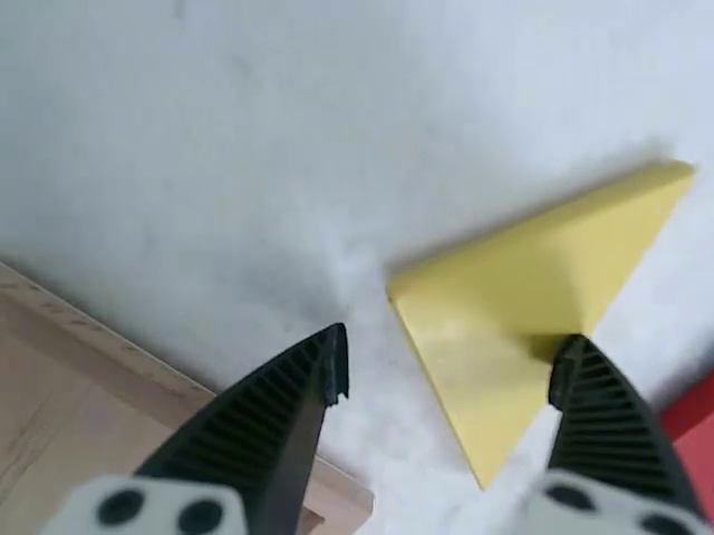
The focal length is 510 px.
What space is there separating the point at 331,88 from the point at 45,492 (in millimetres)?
155

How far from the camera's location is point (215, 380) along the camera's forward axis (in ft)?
0.512

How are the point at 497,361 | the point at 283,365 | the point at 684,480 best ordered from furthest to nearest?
1. the point at 497,361
2. the point at 283,365
3. the point at 684,480

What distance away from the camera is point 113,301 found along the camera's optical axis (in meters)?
0.145

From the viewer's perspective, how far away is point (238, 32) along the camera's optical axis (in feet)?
0.389

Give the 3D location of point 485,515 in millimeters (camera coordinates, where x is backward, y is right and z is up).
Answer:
(-177, 47, -89)

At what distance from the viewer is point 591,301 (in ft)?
0.436

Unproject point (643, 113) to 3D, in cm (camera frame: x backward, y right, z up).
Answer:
(-12.3, 7.1, 3.6)

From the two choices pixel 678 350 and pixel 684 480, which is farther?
pixel 678 350

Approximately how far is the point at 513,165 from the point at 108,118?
0.335 ft

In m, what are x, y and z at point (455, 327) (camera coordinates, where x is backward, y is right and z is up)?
(-0.135, 0.028, -0.018)

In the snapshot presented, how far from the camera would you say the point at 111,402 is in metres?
0.150

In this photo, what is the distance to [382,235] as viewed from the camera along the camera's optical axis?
137 millimetres

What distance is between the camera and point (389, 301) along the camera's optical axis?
145 mm

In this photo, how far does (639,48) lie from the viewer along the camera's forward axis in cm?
11.7

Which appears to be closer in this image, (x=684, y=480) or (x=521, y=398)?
(x=684, y=480)

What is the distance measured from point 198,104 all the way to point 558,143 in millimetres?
90

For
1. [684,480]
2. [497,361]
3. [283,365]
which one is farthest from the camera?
[497,361]

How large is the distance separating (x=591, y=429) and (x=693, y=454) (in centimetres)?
9.3

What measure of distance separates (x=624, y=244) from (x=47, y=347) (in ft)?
0.505

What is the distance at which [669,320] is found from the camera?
14.6cm

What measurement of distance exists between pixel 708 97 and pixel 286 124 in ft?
0.336
